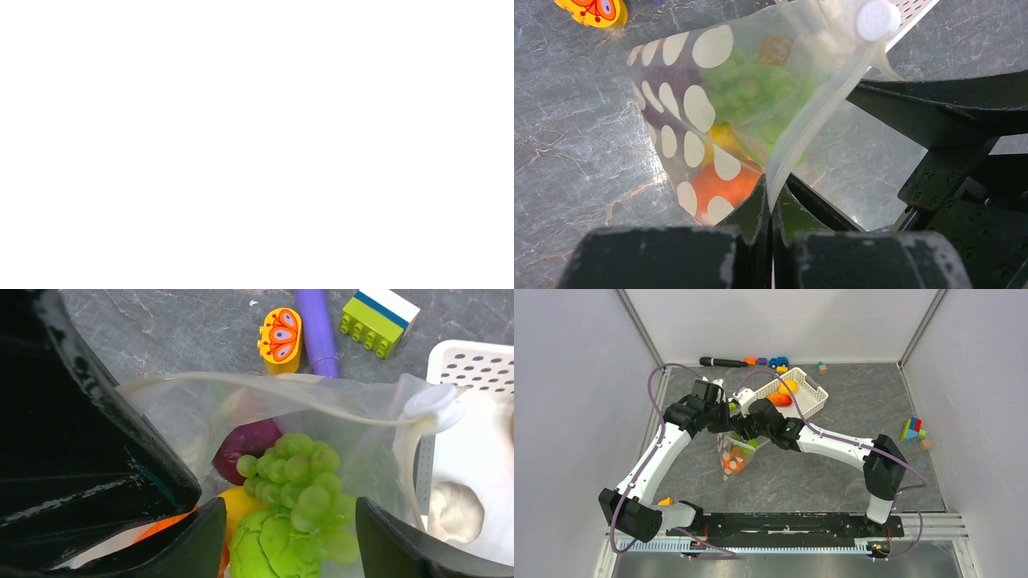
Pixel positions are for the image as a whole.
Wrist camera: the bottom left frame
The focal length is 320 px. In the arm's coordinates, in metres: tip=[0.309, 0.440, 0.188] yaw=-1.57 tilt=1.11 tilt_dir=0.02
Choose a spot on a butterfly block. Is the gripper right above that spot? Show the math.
Butterfly block: at (280, 337)
Where the gripper would land: (294, 511)
Gap right in the image ≈ -0.018 m
Gap up in the image ≈ 0.183 m
Image right, in the arm's axes = (cos(yaw), sin(yaw)) = (cos(-1.57), sin(-1.57)) = (0.001, -1.000)
Image up, in the arm's axes = (-sin(yaw), cos(yaw)) = (1.000, 0.001)
Move = gap right × image right + gap up × image up = -0.018 × (0.001, -1.000) + 0.183 × (1.000, 0.001) = (0.183, 0.018) m
Target = tip + move = (0.309, 0.440) + (0.183, 0.018) = (0.492, 0.458) m
Distance to move = √(0.183² + 0.018²) = 0.184 m
Lined up (within 0.02 m)? 0.184 ≥ 0.02, so no
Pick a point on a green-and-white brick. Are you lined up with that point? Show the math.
Green-and-white brick: at (377, 311)
Where the gripper would land: (294, 511)
Gap right in the image ≈ 0.081 m
Gap up in the image ≈ 0.209 m
Image right, in the arm's axes = (cos(yaw), sin(yaw)) = (cos(-1.57), sin(-1.57)) = (0.001, -1.000)
Image up, in the arm's axes = (-sin(yaw), cos(yaw)) = (1.000, 0.001)
Move = gap right × image right + gap up × image up = 0.081 × (0.001, -1.000) + 0.209 × (1.000, 0.001) = (0.209, -0.081) m
Target = tip + move = (0.309, 0.440) + (0.209, -0.081) = (0.518, 0.359) m
Distance to move = √(0.209² + (-0.081)²) = 0.224 m
Lined up (within 0.02 m)? 0.224 ≥ 0.02, so no
